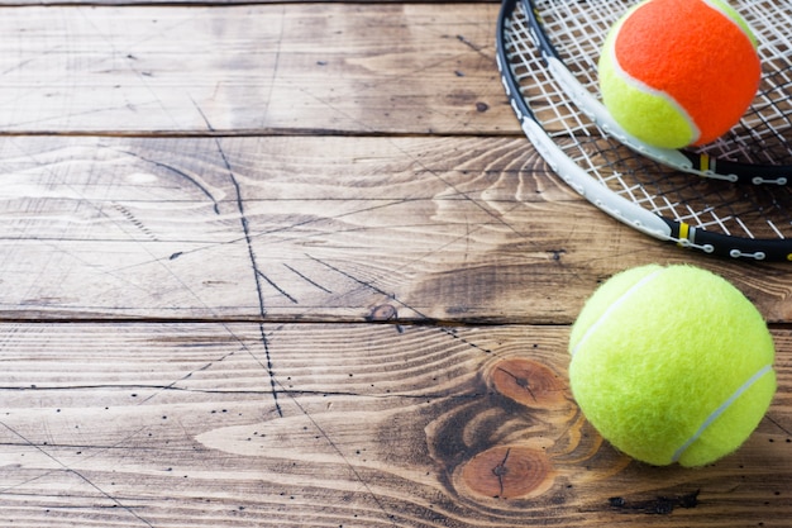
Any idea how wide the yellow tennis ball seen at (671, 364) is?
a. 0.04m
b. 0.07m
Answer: b. 0.07m
